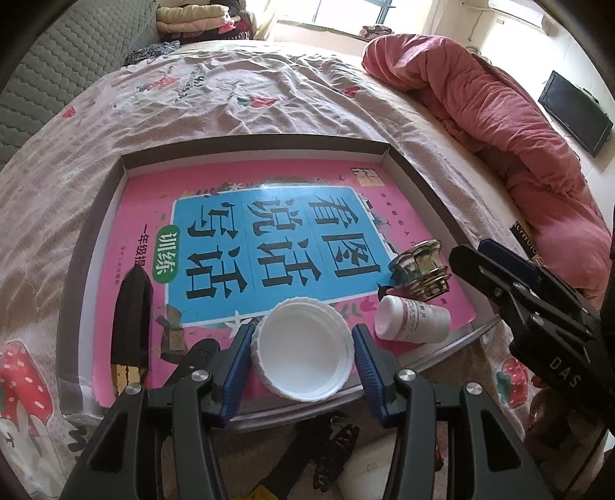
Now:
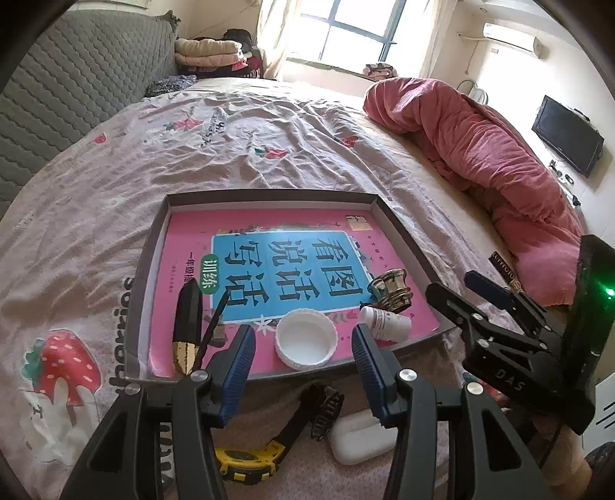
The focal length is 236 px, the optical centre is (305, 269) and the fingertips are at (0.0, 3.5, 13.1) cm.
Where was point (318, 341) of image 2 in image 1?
[320, 350]
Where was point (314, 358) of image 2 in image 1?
[314, 378]
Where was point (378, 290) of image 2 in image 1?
[407, 271]
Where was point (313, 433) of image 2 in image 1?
[316, 482]
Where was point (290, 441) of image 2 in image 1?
[284, 491]
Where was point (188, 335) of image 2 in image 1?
[126, 353]
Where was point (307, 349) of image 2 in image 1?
[304, 365]
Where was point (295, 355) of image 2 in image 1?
[284, 375]
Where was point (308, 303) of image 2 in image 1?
[304, 289]
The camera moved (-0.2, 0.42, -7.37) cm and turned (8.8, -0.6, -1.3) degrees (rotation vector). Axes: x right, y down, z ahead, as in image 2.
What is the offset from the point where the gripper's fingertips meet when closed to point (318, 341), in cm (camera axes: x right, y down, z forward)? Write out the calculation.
In image 1: (320, 350)
Lens distortion: small
Corrected for the turn = (320, 350) rotated by (-8.8, 0.6, 1.3) degrees = (321, 394)
Disparity in y = 394 - 341 = 53 px
Pixels from centre = 394 - 269 = 125 px
Depth = (focal length * move down - pixels from centre * move ahead) / disparity = (236 * 0.42 - 125 * (-7.37)) / 53 = (99.12 - (-921.25)) / 53 = 1020.37 / 53 = 19.3 cm
Right of the camera = (x - centre x) * depth / focal length = (318 - 305) * 19.3 / 236 = 1.1 cm
Down from the camera = (y - centre y) * depth / focal length = (341 - 269) * 19.3 / 236 = 5.9 cm
Offset = (right, down, depth) - fingertips = (1.1, 5.9, 19.3) - (0.0, 3.5, 13.1) = (1.1, 2.4, 6.2) cm
Is that point where the fingertips would close? no
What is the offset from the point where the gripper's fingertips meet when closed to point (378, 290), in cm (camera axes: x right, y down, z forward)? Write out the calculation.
In image 1: (407, 271)
Lens distortion: small
Corrected for the turn = (407, 271) rotated by (-8.8, 0.6, 1.3) degrees = (411, 310)
Disparity in x = 411 - 378 = 33 px
Pixels from centre = 411 - 305 = 106 px
Depth = (focal length * move right - pixels from centre * move ahead) / disparity = (236 * (-0.2) - 106 * (-7.37)) / 33 = (-47.2 - (-781.22)) / 33 = 734.02 / 33 = 22.2 cm
Right of the camera ≈ 7.2 cm
Down from the camera ≈ 2.0 cm
Offset = (right, down, depth) - fingertips = (7.2, 2.0, 22.2) - (0.0, 3.5, 13.1) = (7.2, -1.5, 9.1) cm
Is that point where the fingertips would close? no
